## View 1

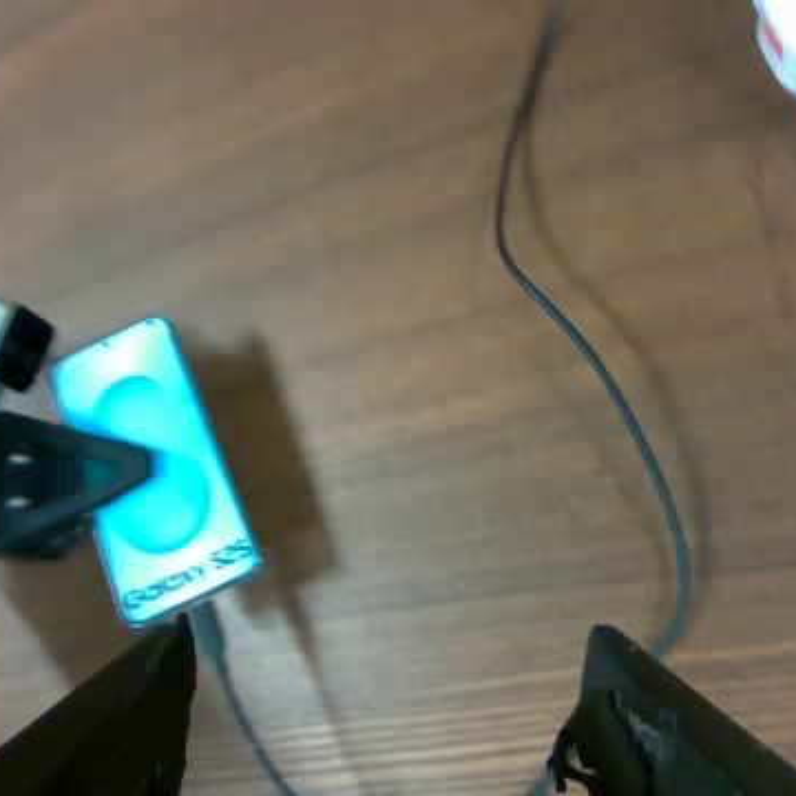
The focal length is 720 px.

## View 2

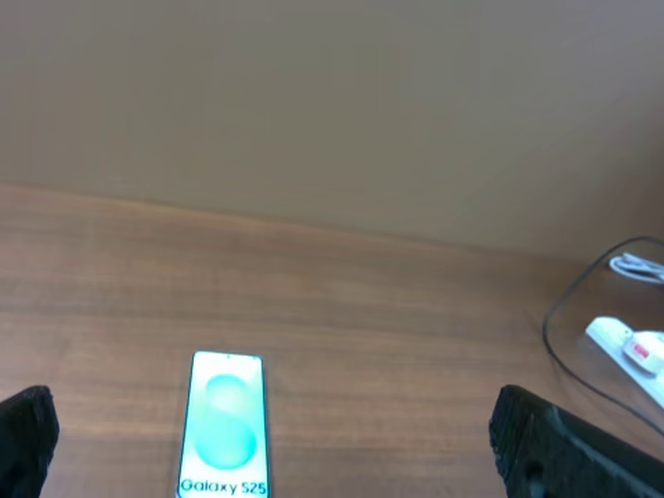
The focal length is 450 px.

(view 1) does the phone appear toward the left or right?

left

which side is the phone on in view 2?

left

